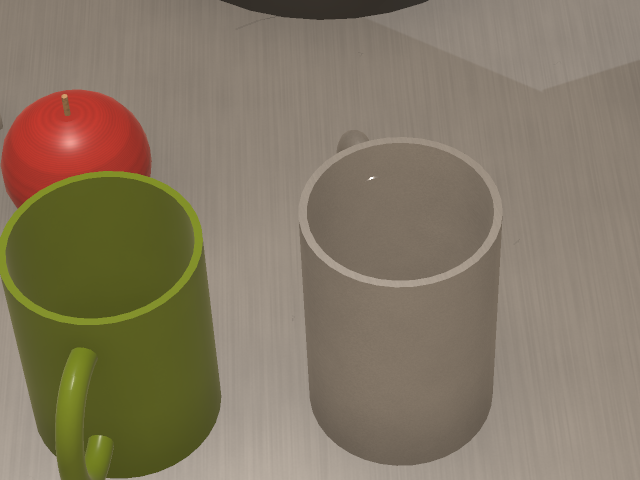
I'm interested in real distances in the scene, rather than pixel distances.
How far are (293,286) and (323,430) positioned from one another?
7.5 centimetres

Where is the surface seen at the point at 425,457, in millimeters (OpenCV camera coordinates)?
(40, 83, 740)

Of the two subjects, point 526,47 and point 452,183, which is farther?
point 526,47

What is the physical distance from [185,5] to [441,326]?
299 mm

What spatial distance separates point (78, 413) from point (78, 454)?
15 millimetres

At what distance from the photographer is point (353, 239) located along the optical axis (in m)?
0.742

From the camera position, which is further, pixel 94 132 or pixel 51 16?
pixel 51 16

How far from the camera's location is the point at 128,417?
2.344 feet

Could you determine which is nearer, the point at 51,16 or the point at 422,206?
the point at 422,206

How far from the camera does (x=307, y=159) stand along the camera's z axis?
0.853 meters

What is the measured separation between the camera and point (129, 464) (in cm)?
73.6

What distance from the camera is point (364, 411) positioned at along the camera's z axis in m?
0.721

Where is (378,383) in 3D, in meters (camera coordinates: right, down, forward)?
(0.021, 0.052, 0.706)

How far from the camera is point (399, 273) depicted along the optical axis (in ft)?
2.507

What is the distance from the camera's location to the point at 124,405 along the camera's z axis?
0.709 m

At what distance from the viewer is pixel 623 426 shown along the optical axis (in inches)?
29.57

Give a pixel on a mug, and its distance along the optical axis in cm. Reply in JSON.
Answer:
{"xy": [403, 336], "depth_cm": 68.4}

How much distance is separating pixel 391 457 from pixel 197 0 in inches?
11.23
